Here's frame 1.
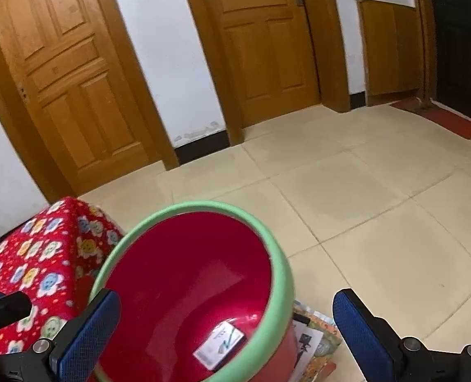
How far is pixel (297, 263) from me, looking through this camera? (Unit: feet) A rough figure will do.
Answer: 3
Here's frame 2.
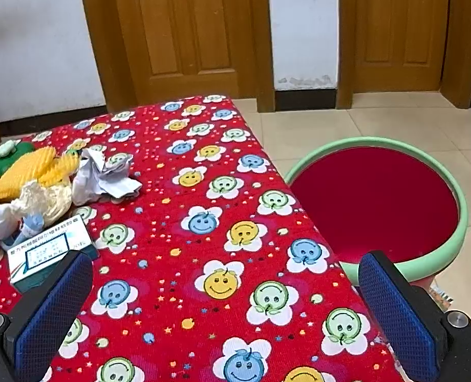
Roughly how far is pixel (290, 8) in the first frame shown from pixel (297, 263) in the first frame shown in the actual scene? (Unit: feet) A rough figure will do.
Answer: 6
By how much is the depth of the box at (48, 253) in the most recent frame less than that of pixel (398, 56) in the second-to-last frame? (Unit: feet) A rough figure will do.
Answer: 4
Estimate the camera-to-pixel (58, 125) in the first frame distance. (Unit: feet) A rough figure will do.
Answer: 5
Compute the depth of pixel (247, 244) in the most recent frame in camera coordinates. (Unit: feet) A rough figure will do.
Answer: 1
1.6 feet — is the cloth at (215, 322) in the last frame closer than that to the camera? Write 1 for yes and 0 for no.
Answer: 1
